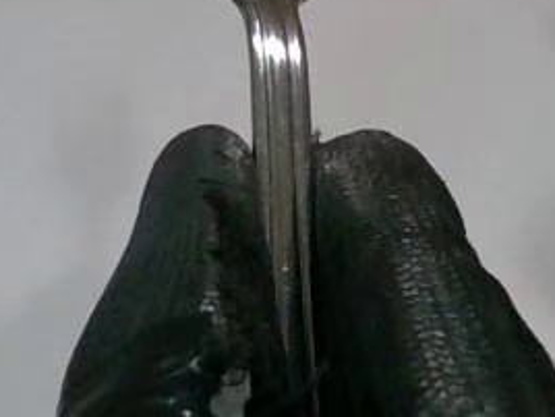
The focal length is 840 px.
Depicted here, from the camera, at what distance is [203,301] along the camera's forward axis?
66mm

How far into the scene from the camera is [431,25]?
1.170 feet

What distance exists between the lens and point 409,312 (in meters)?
0.067

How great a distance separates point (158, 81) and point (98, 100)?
25 mm

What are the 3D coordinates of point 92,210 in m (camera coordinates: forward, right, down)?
(0.263, -0.058, 0.001)

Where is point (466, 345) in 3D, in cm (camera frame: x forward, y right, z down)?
(6.5, 1.4, 1.0)

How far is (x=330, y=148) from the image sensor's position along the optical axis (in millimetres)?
88

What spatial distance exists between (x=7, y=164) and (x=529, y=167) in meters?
0.175

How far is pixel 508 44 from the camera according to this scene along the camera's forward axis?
34.6cm

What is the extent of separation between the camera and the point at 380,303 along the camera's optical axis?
68mm

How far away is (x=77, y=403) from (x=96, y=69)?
0.274 m

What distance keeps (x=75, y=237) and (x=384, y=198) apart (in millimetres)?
190

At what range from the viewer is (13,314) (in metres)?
0.231

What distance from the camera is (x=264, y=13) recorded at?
0.110 meters

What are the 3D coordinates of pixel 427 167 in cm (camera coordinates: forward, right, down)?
(8.5, 1.5, -0.4)

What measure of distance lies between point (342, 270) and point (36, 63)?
0.281 m

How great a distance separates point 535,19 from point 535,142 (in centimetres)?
8.8

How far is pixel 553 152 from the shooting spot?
0.964 ft
